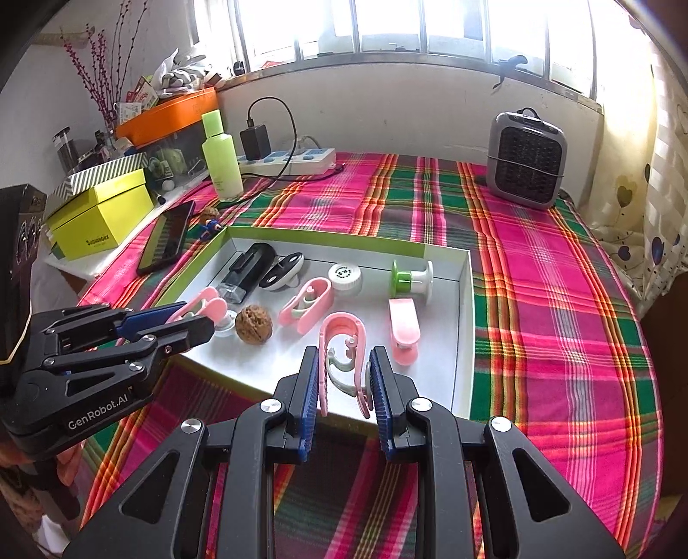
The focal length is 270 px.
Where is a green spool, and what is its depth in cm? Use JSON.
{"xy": [409, 277], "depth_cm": 19.2}
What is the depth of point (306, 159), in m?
0.410
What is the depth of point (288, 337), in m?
0.196
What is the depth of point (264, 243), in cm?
24.8
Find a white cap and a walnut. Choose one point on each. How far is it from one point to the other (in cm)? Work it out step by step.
White cap: at (344, 277), depth ≈ 20.8 cm
Walnut: at (254, 324), depth ≈ 18.0 cm
Gap in the image plane ≈ 7.3 cm
Depth gap = 20.8 - 18.0 = 2.8 cm
Straight-line distance = sqrt(gap in the image plane^2 + depth gap^2) = sqrt(7.3^2 + 2.8^2) = 7.8 cm
